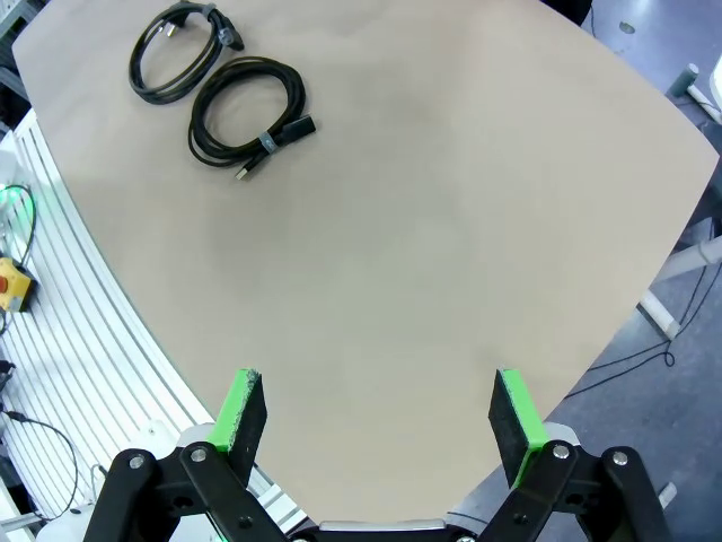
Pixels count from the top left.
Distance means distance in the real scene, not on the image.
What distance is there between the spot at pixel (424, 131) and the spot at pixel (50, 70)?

It's about 67.5 cm.

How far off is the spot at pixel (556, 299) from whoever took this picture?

Looks like 33.9 cm.

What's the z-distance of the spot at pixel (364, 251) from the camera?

I'd estimate 37.0 cm.

